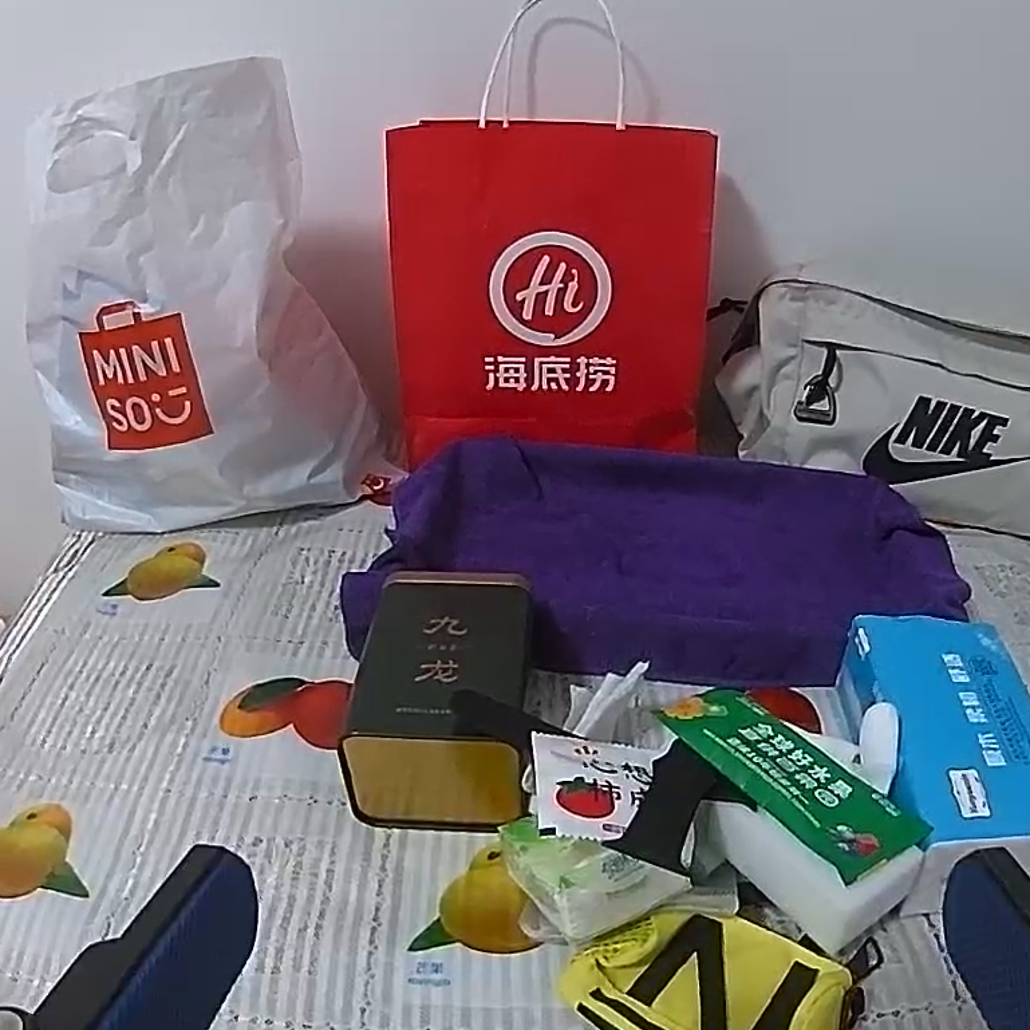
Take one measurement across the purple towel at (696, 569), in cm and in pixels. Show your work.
Physical size ≈ 35.1 cm
Edges: (392, 542), (969, 594)
Size in pixels = √((969 - 392)² + (594 - 542)²) = 579 px
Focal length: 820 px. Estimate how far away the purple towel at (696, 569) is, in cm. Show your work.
Distance = focal length × physical size / size in pixels = 820 × 35.1 / 579 = 49.7 cm
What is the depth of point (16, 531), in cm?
70.1
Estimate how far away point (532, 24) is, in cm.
52.7
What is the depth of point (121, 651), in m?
0.45
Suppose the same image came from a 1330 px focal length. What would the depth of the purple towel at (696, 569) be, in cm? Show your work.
Distance = focal length × physical size / size in pixels = 1330 × 35.1 / 579 = 80.6 cm
